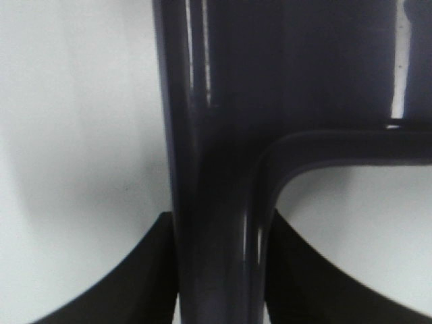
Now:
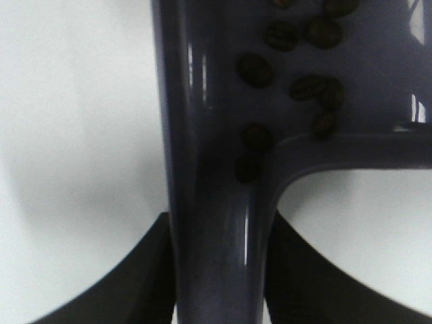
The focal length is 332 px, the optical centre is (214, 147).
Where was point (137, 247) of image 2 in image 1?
on the gripper
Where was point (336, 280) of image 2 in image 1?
on the gripper
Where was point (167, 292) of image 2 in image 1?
on the gripper
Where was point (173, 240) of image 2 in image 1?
on the gripper
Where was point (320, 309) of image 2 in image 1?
on the gripper
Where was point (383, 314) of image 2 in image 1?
on the gripper
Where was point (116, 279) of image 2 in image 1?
on the gripper
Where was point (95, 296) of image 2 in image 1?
on the gripper
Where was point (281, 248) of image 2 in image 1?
on the gripper
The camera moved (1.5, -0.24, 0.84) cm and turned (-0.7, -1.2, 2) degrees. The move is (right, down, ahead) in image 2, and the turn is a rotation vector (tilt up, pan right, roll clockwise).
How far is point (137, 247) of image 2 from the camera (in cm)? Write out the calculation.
In image 1: it moves with the camera, so can't triangulate
Estimated depth ≈ 9.2 cm
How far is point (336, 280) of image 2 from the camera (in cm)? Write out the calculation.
In image 1: it moves with the camera, so can't triangulate
Estimated depth ≈ 7.6 cm
